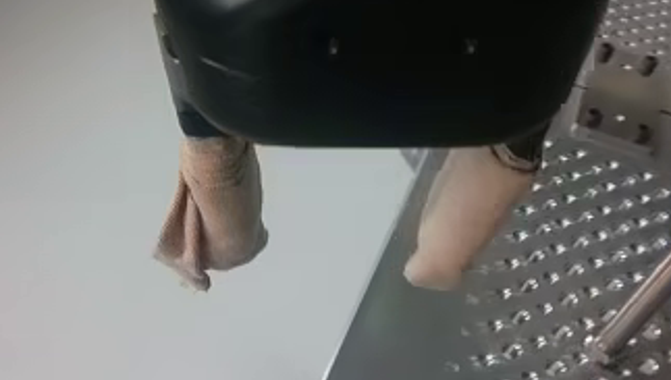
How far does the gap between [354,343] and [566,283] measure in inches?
4.59

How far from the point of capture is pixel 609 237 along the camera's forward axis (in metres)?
0.350

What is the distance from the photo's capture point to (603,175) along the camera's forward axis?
382 mm

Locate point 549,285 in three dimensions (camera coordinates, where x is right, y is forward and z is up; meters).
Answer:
(0.108, 0.323, -0.048)

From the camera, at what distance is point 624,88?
1.422 feet

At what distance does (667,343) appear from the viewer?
308mm

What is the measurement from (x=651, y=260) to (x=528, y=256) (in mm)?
66

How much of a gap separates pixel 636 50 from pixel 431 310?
0.290 meters

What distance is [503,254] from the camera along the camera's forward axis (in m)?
0.333

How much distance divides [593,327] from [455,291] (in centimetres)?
6.7

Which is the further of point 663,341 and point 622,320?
point 663,341

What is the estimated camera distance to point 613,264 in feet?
1.106

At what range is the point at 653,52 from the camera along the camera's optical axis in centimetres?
47.8

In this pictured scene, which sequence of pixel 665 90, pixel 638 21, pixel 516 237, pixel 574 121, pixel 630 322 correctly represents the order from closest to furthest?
1. pixel 630 322
2. pixel 516 237
3. pixel 574 121
4. pixel 665 90
5. pixel 638 21

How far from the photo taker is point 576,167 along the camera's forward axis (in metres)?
0.385

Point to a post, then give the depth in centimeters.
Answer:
(663,281), 25.4 centimeters

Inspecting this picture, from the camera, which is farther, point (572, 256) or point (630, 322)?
point (572, 256)

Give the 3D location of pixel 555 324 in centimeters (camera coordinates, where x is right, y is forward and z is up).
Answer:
(10.6, 30.7, -6.5)
